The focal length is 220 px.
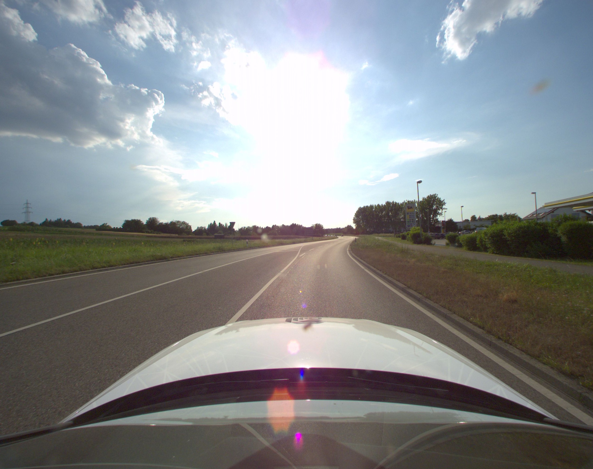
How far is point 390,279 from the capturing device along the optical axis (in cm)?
710

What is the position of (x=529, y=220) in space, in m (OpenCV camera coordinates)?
(13.13, -0.73, 12.73)

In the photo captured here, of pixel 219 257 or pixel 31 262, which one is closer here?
pixel 31 262

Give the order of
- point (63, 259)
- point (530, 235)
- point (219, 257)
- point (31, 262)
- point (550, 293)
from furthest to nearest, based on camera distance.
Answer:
point (219, 257) > point (530, 235) > point (63, 259) > point (31, 262) > point (550, 293)

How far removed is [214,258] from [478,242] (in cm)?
1818

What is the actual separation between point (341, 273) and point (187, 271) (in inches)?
259

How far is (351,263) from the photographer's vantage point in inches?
471

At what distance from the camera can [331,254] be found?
1723 cm

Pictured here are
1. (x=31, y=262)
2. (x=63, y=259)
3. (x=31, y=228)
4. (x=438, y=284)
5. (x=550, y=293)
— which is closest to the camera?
(x=550, y=293)

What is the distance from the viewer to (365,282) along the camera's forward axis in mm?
7061

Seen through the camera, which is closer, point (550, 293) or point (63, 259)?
point (550, 293)

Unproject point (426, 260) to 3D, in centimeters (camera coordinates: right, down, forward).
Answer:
(593, 127, 1044)

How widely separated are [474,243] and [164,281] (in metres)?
19.9

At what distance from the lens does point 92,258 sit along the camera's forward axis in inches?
402

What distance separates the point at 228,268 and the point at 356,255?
8.43 metres

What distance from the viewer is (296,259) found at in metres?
14.3

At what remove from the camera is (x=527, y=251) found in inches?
461

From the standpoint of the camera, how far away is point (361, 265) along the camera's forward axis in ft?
35.8

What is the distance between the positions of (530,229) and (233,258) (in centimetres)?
1703

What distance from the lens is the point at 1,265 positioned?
25.1 feet

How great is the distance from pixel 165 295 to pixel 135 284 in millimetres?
1970

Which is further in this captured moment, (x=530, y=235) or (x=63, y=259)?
(x=530, y=235)

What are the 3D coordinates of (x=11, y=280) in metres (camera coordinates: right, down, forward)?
(-8.94, 1.46, 6.86)
